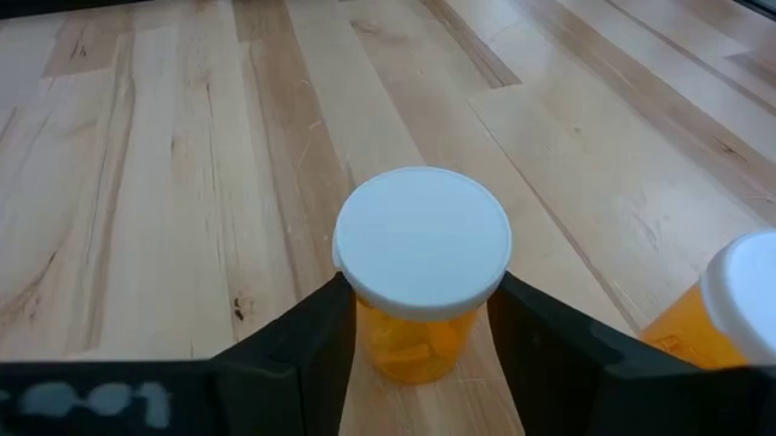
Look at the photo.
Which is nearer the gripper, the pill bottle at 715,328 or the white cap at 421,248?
The white cap.
